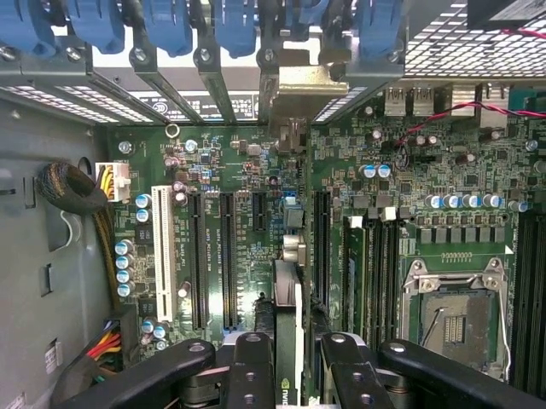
The camera sees the spot at pixel (423, 325) at a depth of 23.2 centimeters.
Judging by eye, the spot at pixel (344, 227) is 22.3 centimeters from the camera.
Straight-line distance, the spot at pixel (195, 353) to the spot at pixel (423, 325): 19.2 centimeters.
